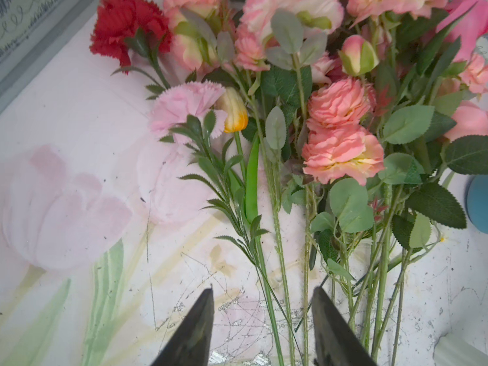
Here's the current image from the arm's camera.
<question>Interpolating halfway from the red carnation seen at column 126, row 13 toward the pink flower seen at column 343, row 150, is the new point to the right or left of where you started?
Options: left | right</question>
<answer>right</answer>
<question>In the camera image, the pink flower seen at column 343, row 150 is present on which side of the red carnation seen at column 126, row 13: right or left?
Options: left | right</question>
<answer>right</answer>
